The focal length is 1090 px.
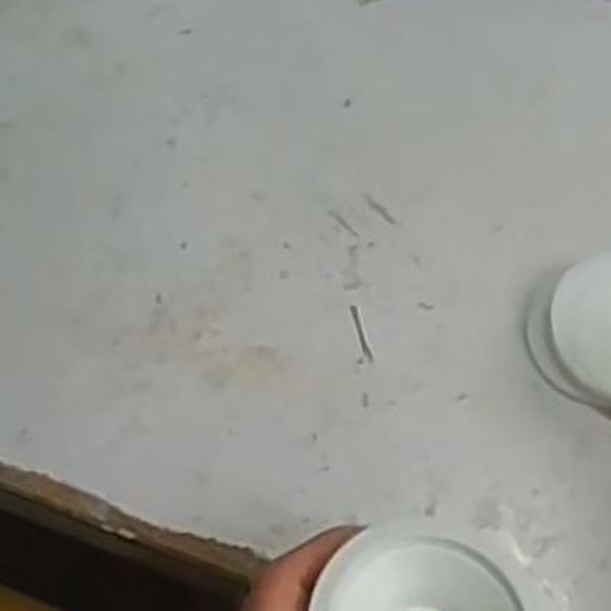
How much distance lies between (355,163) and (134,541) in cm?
18.7

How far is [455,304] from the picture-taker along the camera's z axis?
0.456 meters

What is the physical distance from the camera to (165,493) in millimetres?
423

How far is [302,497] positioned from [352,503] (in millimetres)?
19

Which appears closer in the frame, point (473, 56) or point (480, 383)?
point (480, 383)

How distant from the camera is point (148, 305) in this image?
45.6 centimetres

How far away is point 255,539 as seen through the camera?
417 mm

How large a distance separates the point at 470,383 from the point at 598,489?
2.51 inches

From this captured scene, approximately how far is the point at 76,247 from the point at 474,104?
0.627 ft

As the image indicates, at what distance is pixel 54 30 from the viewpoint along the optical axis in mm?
514

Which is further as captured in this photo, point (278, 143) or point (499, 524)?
point (278, 143)

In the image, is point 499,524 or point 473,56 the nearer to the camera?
point 499,524

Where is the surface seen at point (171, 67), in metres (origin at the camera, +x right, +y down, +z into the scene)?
(-0.063, -0.112, 0.507)

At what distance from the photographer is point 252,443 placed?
433 mm

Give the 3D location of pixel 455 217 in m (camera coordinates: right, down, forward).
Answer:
(0.065, -0.039, 0.473)

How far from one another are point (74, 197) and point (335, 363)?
0.448 ft

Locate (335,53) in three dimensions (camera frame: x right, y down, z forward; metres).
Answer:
(0.014, -0.120, 0.510)

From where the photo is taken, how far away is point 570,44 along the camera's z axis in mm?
510

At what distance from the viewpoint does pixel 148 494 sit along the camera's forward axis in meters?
0.422

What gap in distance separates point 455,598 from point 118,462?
14.2cm

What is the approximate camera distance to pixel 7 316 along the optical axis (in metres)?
0.453
